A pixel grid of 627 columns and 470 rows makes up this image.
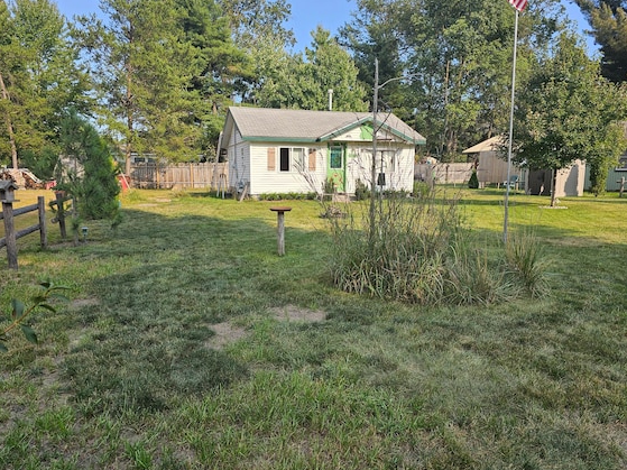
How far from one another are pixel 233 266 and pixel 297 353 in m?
3.19

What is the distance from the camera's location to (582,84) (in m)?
13.6

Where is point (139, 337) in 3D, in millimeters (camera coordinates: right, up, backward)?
(-1459, -857, -3747)

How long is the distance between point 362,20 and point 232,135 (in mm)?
25315

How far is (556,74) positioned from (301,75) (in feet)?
65.9

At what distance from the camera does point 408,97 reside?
36.0 metres

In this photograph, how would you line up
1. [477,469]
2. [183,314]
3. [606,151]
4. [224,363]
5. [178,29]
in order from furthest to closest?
[178,29] > [606,151] > [183,314] > [224,363] > [477,469]

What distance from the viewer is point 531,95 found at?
1464cm

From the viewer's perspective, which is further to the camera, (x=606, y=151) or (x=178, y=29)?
(x=178, y=29)

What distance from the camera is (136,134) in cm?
2286

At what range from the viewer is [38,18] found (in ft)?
101

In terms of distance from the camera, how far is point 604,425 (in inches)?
98.8

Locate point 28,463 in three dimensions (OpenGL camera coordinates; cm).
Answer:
(-135, -108, -209)

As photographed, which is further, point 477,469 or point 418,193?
point 418,193

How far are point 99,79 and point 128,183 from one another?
227 inches

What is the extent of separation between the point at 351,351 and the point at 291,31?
45.4 m

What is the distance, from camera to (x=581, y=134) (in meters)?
13.5

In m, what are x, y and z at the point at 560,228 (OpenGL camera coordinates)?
(5.64, 0.15, -10.36)

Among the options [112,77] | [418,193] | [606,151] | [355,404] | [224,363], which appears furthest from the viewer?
[112,77]

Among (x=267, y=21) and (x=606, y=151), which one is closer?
(x=606, y=151)

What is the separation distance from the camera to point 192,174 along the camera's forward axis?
2532 cm

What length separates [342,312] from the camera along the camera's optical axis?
450 centimetres

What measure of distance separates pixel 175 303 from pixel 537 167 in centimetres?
1366
